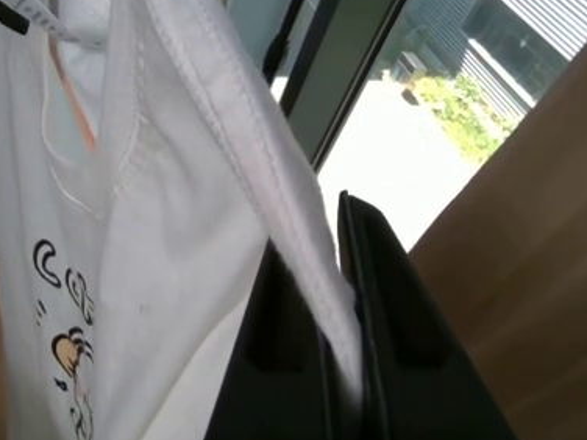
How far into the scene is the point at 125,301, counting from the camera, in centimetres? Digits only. 16.9
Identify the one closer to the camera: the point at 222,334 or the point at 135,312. point at 222,334
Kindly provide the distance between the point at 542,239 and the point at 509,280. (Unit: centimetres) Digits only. 8.0
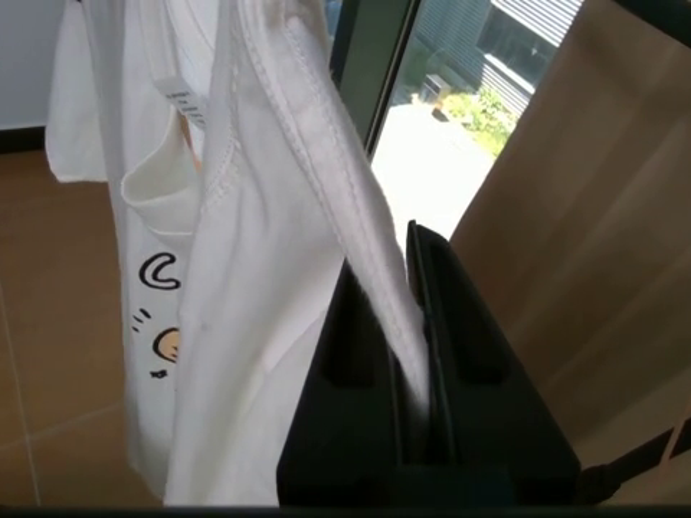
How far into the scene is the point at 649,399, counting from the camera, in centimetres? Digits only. 60.3
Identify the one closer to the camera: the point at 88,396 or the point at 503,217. point at 503,217
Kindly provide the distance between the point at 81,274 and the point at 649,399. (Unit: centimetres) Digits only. 144.2
